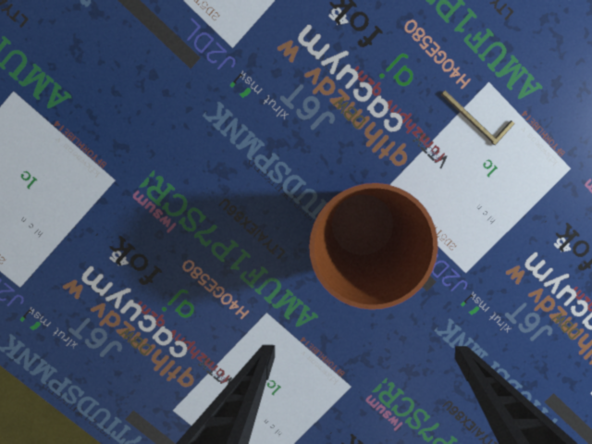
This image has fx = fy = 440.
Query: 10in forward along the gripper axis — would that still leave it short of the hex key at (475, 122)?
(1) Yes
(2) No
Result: (2)
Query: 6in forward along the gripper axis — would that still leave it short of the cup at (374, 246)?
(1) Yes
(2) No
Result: (1)
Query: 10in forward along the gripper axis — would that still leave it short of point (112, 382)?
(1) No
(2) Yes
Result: (1)
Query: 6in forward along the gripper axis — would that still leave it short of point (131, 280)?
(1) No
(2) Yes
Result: (2)
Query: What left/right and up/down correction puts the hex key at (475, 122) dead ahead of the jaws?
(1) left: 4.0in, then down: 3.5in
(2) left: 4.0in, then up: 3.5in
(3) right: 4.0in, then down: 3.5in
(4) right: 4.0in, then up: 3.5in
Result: (4)
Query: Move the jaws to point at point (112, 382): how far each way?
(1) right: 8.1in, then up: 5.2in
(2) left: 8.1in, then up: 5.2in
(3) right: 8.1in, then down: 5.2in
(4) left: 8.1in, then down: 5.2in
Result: (4)
